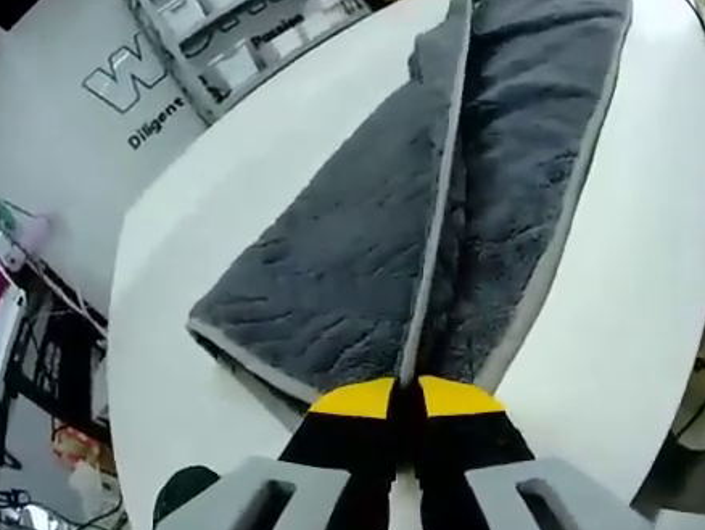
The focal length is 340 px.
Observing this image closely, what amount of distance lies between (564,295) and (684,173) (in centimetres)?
9.8

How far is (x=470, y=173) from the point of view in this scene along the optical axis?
0.18 meters

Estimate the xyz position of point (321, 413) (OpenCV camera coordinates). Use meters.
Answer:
(-0.010, 0.042, 0.091)

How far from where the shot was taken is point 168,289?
0.32m

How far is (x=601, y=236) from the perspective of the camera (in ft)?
0.39

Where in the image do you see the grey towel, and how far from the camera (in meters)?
(366, 245), 0.187 meters

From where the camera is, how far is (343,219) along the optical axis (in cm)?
20.9

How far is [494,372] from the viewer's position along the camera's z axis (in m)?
0.11

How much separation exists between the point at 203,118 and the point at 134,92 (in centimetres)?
64.6

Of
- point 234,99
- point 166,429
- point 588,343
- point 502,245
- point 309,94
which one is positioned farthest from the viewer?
point 234,99

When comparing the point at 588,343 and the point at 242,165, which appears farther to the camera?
the point at 242,165

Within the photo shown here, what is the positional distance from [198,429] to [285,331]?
8.9 cm

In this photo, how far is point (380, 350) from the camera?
5.63 inches

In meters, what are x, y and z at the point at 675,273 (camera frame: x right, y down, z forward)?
(0.123, 0.008, 0.088)

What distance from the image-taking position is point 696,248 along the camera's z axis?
8.5 cm

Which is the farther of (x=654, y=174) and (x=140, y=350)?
(x=140, y=350)

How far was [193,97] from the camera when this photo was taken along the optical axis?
2.22m

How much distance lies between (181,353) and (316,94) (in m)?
0.44
